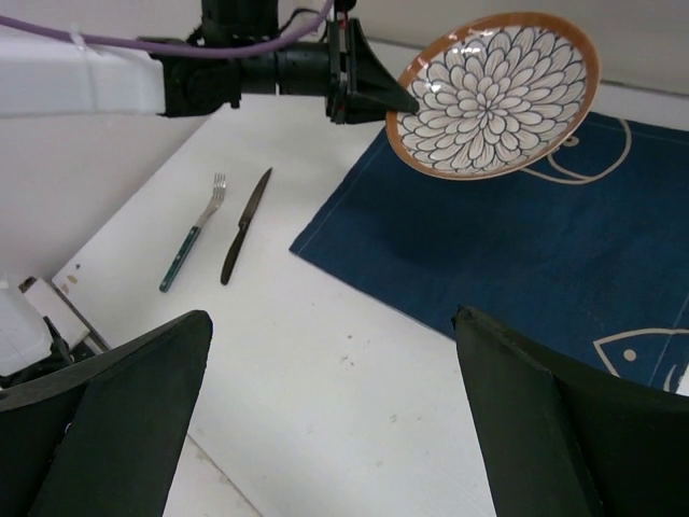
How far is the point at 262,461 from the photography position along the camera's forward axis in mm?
470

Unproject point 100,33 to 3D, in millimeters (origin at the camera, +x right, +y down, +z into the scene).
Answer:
(-389, -360, 664)

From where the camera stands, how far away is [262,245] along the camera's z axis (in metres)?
0.63

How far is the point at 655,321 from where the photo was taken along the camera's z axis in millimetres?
418

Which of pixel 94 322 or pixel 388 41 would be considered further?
pixel 388 41

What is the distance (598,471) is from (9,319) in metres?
0.51

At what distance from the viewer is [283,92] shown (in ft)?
1.49

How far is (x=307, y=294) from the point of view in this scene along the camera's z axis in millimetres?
561

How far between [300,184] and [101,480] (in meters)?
0.60

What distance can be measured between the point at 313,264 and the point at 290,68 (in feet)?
0.82

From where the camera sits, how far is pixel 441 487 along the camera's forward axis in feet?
1.33

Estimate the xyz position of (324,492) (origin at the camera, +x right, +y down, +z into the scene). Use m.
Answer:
(-0.023, 0.238, 0.434)

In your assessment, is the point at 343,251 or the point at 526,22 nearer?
the point at 526,22

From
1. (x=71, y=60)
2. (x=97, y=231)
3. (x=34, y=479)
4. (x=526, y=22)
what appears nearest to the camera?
(x=34, y=479)

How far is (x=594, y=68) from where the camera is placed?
1.229 ft

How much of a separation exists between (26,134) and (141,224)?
0.688 ft

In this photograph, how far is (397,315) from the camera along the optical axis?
20.00 inches
